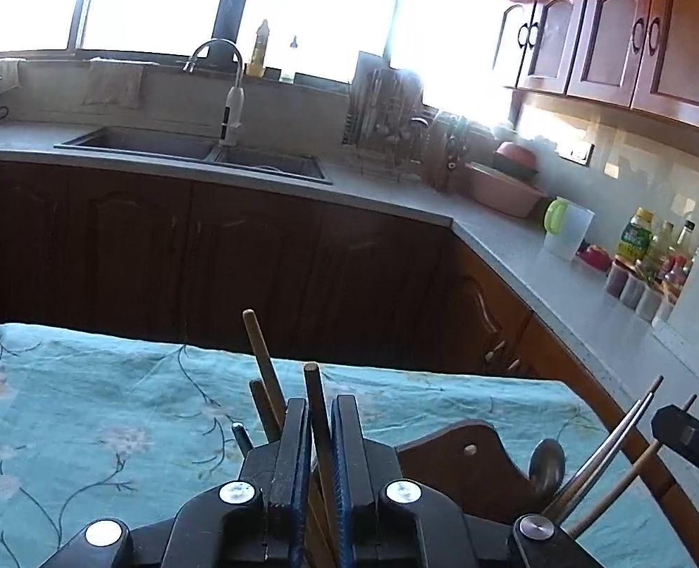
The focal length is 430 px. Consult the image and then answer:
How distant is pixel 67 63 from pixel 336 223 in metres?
1.23

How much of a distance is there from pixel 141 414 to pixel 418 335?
1007mm

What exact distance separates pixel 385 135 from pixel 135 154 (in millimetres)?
811

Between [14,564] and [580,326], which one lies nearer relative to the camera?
[14,564]

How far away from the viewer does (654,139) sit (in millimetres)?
1032

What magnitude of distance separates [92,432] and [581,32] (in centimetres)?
147.5

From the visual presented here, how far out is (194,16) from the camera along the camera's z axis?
143.8cm

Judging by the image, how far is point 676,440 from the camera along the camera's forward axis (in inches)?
6.02

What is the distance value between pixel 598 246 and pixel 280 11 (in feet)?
4.78

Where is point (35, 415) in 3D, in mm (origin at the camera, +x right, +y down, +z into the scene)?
(-285, 119, 309)

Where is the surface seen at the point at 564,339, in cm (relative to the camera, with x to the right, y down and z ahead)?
(38.2, 9.4, 69.8)

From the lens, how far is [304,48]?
5.124ft

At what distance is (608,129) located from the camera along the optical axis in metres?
1.27

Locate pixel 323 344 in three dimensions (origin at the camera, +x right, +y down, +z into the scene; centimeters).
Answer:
(-7.7, 18.2, 130.9)

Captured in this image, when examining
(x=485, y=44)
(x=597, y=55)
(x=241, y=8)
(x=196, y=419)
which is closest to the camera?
(x=196, y=419)

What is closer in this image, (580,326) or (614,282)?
(580,326)

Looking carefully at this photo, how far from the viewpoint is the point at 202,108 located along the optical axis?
1423mm

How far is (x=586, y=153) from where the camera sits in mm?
1379

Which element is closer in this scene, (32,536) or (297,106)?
(32,536)

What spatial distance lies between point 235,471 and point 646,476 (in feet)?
1.79

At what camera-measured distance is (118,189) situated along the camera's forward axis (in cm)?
99.9

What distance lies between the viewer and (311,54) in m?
1.57

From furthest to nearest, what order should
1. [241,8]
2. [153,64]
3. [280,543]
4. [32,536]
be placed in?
1. [241,8]
2. [153,64]
3. [32,536]
4. [280,543]
